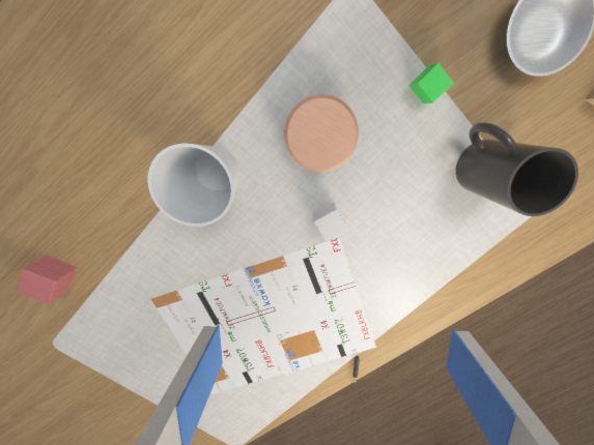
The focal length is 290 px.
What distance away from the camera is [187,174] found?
359mm

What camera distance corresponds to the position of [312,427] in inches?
58.02

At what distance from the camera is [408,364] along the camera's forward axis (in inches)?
52.37

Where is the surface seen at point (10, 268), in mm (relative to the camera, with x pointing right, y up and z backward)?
(-407, -66, -434)

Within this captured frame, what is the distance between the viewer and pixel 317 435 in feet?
4.90

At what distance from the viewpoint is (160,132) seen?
368mm

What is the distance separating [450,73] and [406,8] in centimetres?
8.7

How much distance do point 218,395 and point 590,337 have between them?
1663mm

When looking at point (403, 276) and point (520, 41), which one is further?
point (403, 276)

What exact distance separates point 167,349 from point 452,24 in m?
0.59

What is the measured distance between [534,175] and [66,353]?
0.71m

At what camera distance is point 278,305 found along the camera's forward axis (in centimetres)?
45.2

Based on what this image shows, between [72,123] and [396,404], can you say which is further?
[396,404]

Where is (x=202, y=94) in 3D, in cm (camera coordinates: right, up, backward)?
(-11.1, 15.0, -35.2)

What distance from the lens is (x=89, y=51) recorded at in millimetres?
339

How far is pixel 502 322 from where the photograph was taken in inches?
49.08
